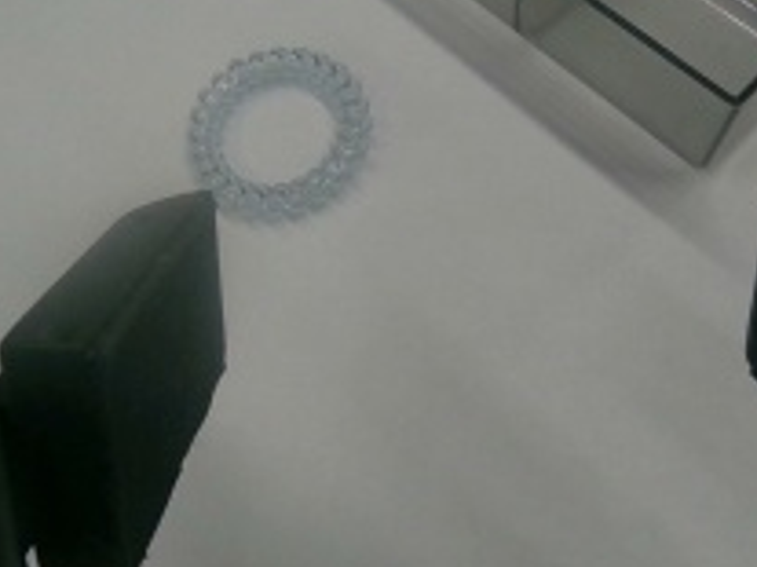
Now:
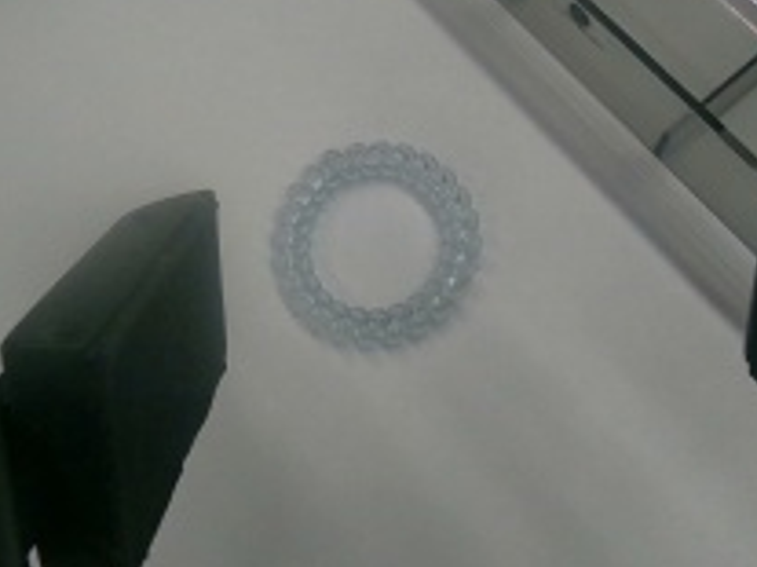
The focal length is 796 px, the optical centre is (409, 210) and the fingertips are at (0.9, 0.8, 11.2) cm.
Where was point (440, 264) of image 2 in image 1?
[336, 141]
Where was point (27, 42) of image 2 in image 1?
out of view
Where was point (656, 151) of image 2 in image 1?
[521, 29]
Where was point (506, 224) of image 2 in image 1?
[394, 106]
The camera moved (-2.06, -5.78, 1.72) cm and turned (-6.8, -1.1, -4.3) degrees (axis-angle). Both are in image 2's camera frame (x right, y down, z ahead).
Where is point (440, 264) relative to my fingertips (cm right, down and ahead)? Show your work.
Same point in image 1: (336, 141)
Lens distortion: small
Without the rotation = (336, 141) rotated by (6.8, 1.1, 4.3) degrees = (359, 40)
Shift in y = 40 − 264 = -224 px
Pixels from centre = 40 − 210 = -170 px
Depth = (focal length × move down − pixels from centre × move ahead) ÷ shift = (796 × (-5.78) − (-170) × 1.72) ÷ (-224) = (-4600.88 − (-292.4)) ÷ (-224) = -4308.48 ÷ (-224) = 19.2 cm
Right of the camera = (x − centre x) × depth ÷ focal length = (440 − 409) × 19.2 ÷ 796 = 0.7 cm
Down from the camera = (y − centre y) × depth ÷ focal length = (264 − 210) × 19.2 ÷ 796 = 1.3 cm
From the fingertips = (right, down, depth) − fingertips = (0.7, 1.3, 19.2) − (0.9, 0.8, 11.2) = (-0.2, 0.5, 8.0) cm
Between the fingers? no
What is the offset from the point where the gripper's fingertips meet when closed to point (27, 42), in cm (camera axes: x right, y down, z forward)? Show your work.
Same point in image 1: out of view, so can't triangulate
Depth by eye ≈ 22.6 cm
Right of the camera = (x − centre x) × depth ÷ focal length = (27 − 409) × 22.6 ÷ 796 = -10.8 cm
Down from the camera = (y − centre y) × depth ÷ focal length = (42 − 210) × 22.6 ÷ 796 = -4.8 cm
From the fingertips = (right, down, depth) − fingertips = (-10.8, -4.8, 22.6) − (0.9, 0.8, 11.2) = (-11.7, -5.6, 11.4) cm
Between the fingers? no
